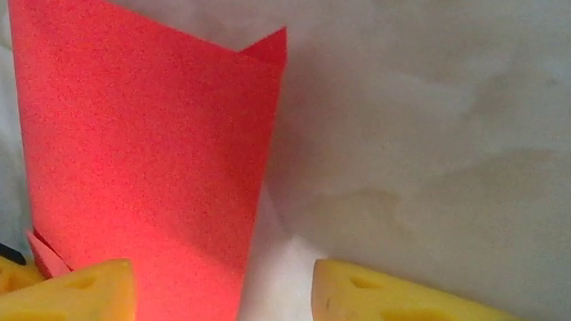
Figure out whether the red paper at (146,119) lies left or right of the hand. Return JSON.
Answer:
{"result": "left"}
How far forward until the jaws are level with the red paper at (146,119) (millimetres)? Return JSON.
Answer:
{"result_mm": 28}
